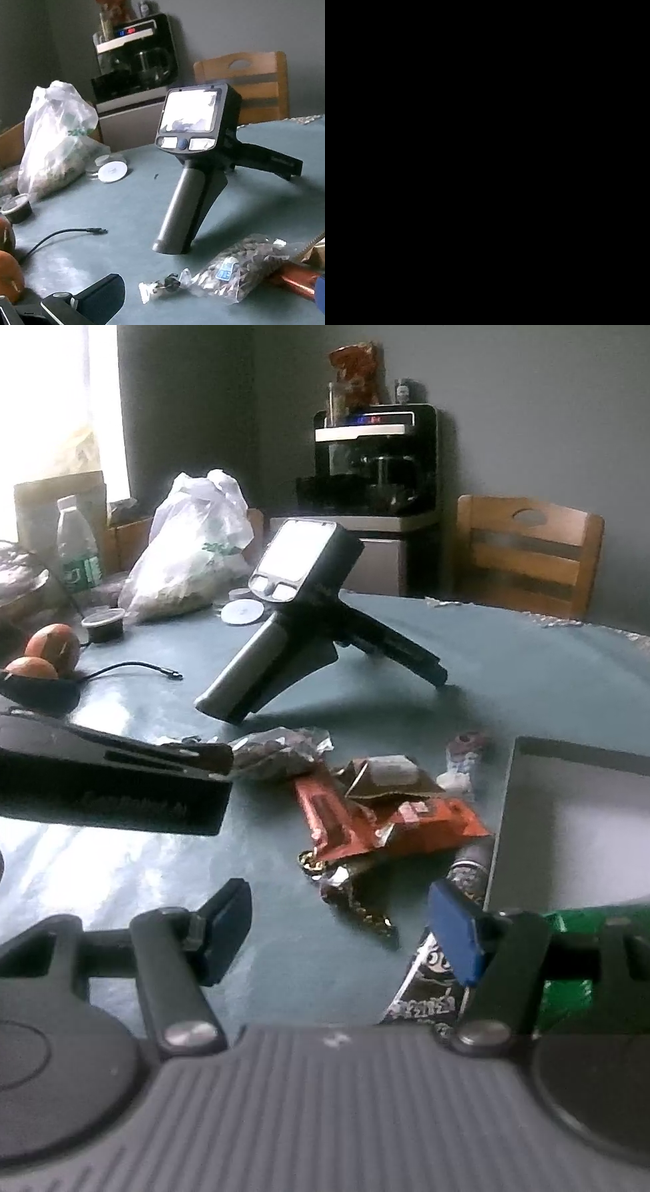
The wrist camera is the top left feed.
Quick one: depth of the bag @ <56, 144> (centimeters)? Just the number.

63.0

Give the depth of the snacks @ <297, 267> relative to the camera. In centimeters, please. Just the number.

22.8

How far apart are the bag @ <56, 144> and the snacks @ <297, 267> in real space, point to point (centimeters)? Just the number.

55.2

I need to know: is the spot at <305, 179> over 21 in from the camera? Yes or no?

no

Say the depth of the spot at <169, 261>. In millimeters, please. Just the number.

308

